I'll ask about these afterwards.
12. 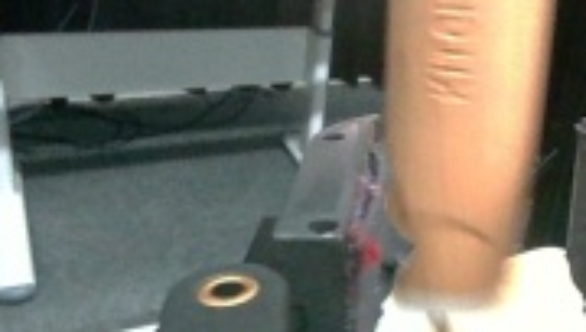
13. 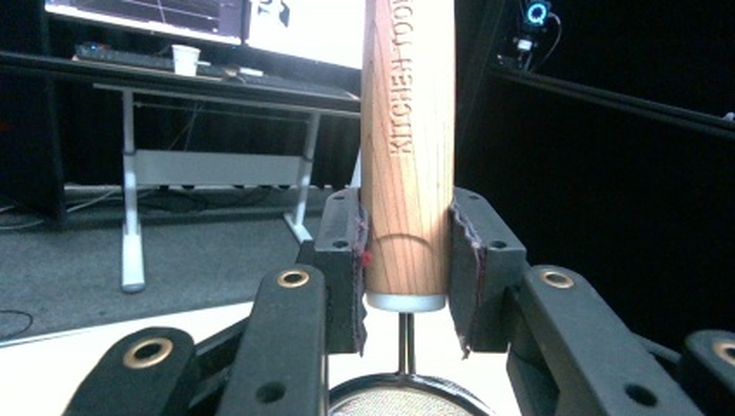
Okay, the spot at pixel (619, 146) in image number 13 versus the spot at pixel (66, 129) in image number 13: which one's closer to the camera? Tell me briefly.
It looks like the spot at pixel (619, 146) in image number 13 is nearer.
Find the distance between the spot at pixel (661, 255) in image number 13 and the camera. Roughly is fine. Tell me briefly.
The depth is 3 feet.
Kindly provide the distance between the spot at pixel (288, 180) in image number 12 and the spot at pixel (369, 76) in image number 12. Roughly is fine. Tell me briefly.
About 2 feet apart.
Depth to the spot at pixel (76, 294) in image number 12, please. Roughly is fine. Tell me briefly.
About 5 feet from the camera.
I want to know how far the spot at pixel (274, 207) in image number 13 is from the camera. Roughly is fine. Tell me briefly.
Looks like 7 feet.
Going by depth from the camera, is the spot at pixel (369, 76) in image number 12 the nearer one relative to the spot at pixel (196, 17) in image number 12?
nope
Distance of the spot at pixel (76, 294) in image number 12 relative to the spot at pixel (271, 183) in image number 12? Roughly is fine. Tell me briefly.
I'd say 2 feet.
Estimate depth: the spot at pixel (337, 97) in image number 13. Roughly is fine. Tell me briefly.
4 feet.
